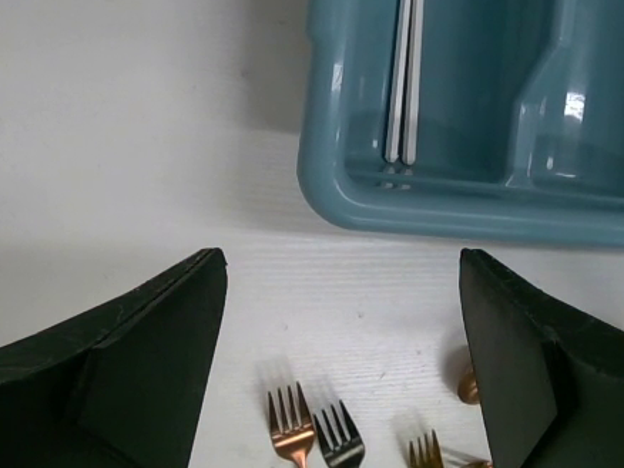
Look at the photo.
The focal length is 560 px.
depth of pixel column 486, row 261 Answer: 12.7 centimetres.
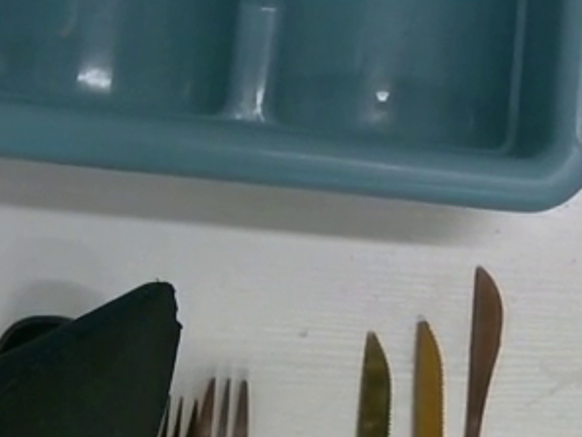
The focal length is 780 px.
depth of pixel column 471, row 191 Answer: 28.5 centimetres.
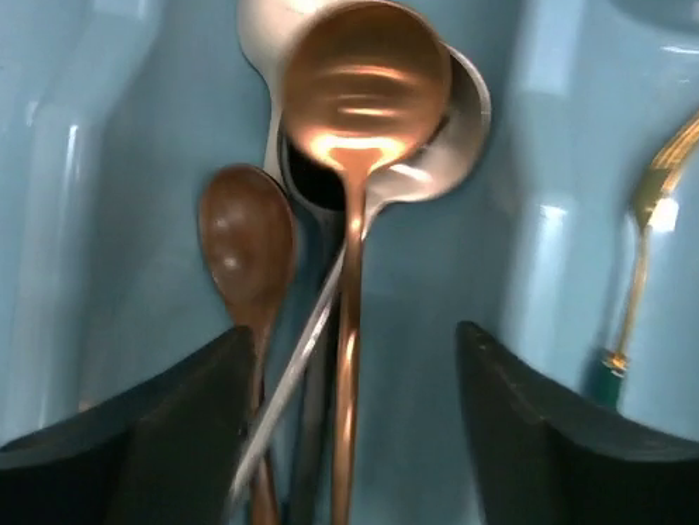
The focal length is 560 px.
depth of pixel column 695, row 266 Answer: 20.5 centimetres.
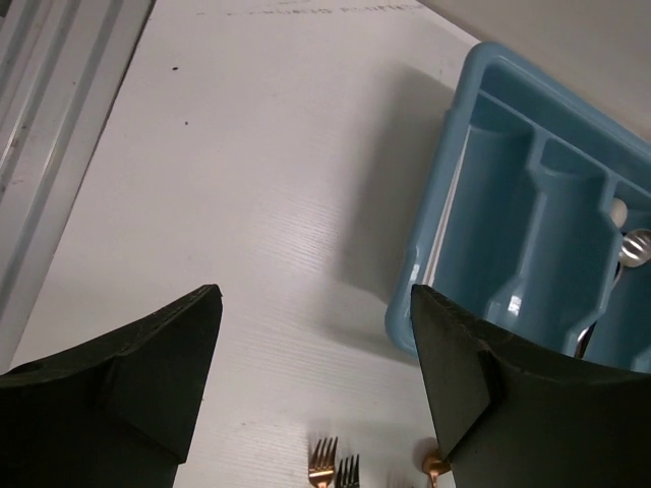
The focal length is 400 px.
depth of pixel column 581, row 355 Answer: 50.6 centimetres.
